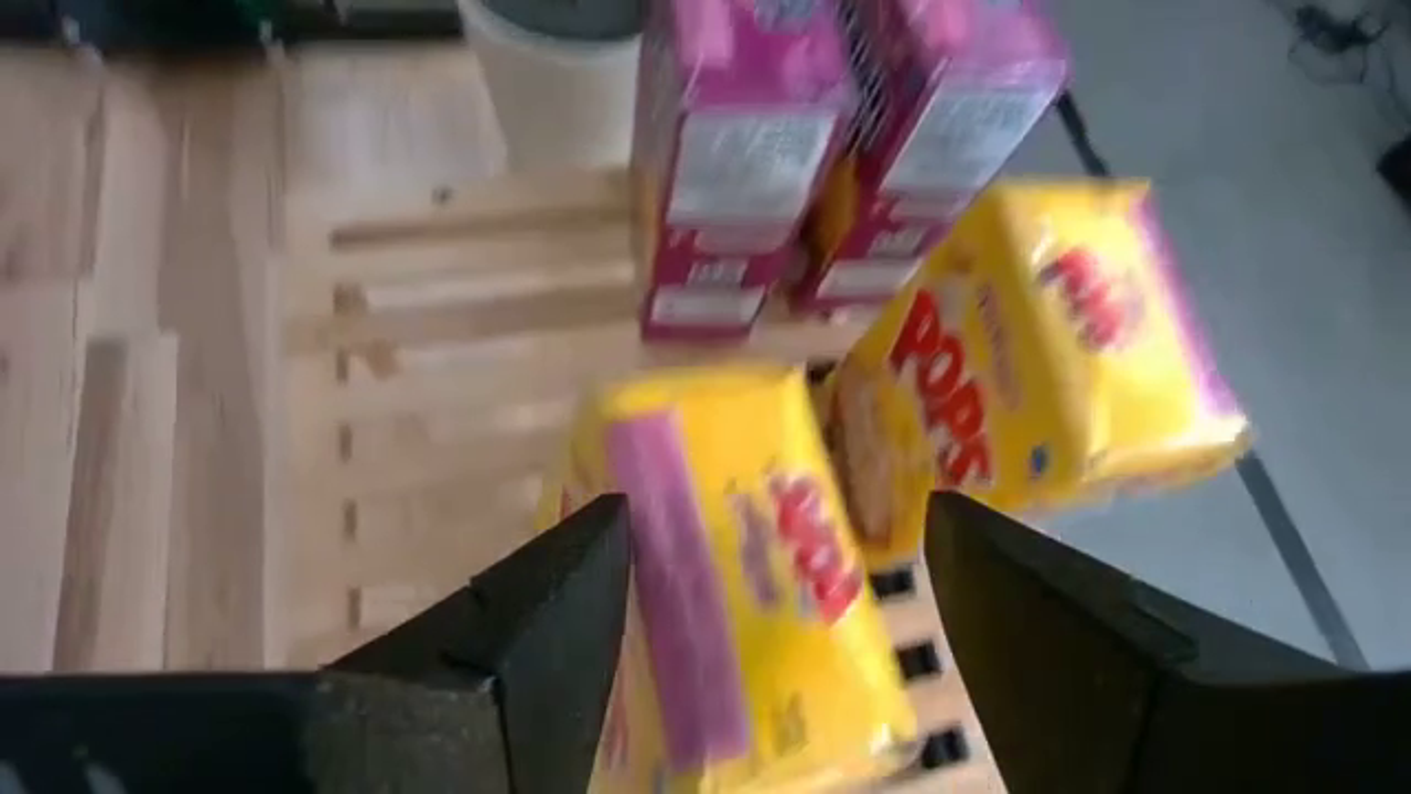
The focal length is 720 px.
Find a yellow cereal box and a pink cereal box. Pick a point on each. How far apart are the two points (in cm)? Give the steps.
Yellow cereal box: pixel (1026, 387), depth ≈ 15.8 cm
Pink cereal box: pixel (741, 80), depth ≈ 16.0 cm
Gap across the image ≈ 9.3 cm
Depth gap = 16.0 - 15.8 = 0.2 cm
Total distance = √(gap across the image² + depth gap²) = √(9.3² + 0.2²) = 9.3 cm
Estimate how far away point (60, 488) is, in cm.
35.9
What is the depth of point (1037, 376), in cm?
15.3
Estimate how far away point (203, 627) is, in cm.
34.7
